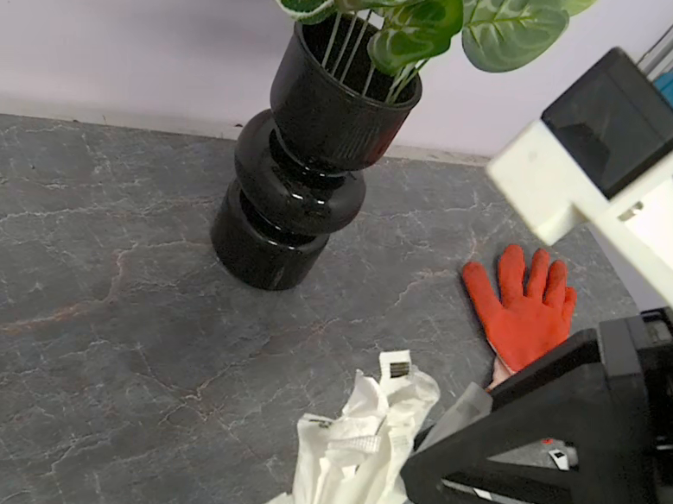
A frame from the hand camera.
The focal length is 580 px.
Which would the camera see as farther away: point (310, 433) or point (519, 61)? point (519, 61)
What distance is there between point (638, 39) and point (205, 373)? (in cm) 64 cm
please estimate depth for point (138, 204)
(in cm) 47 cm
Tell me the distance from the viewpoint to point (298, 53). (in cm) 36 cm
What distance is point (600, 79) from the camera at? (in cm) 16 cm
Give me the range from the camera to point (205, 373). (in cm) 41 cm
What's the range from the camera to point (638, 39)? (in cm) 76 cm
Can you estimate how far point (138, 204) is from point (298, 53)? (in cm) 20 cm
